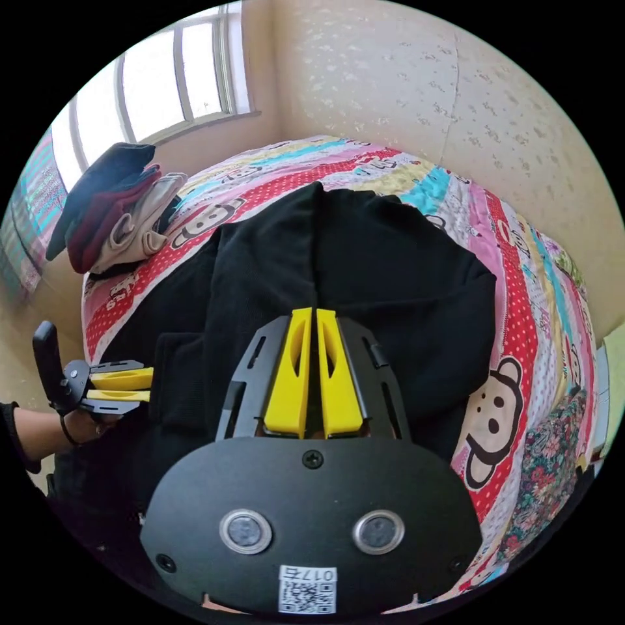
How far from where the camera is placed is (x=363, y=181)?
0.463 meters

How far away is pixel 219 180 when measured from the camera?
53.7cm

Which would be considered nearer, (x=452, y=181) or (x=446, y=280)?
(x=446, y=280)

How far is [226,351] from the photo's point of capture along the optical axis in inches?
7.14

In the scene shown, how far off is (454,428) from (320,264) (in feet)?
0.926

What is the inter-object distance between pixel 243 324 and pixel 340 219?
0.275 metres

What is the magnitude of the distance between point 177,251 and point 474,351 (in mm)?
550

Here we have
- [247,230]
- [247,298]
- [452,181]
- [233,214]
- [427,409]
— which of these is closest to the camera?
[427,409]

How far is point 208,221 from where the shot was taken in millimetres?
373

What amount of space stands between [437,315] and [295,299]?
199mm

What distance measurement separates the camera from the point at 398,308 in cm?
22.9

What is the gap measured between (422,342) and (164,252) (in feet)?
1.750

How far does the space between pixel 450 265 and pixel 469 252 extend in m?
0.080

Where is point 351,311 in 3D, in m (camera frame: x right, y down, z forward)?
(0.048, -0.010, 0.225)

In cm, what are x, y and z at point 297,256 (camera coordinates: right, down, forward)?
(-2.4, -9.3, 26.0)

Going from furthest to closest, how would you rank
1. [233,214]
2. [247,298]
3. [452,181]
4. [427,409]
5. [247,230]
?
[452,181] > [233,214] > [247,230] > [247,298] > [427,409]

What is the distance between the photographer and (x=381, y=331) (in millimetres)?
213

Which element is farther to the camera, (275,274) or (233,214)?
(233,214)

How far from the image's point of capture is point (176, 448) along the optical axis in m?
0.134

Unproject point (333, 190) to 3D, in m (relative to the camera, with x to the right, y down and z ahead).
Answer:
(0.046, -0.305, 0.368)

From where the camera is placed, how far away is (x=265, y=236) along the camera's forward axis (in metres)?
0.279

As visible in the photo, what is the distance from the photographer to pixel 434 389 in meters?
0.163

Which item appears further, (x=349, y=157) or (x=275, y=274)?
(x=349, y=157)
